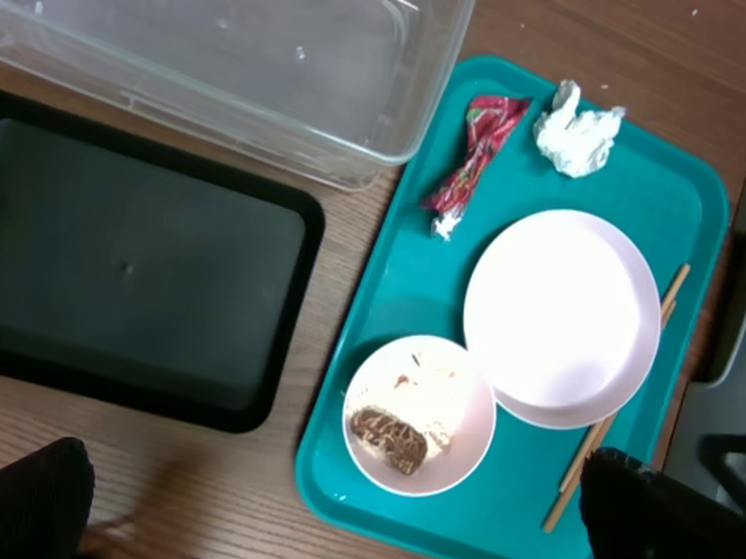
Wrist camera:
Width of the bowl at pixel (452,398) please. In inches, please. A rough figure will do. 5 in.
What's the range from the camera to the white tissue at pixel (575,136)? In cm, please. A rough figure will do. 43 cm.
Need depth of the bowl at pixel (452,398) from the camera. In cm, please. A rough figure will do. 41 cm.
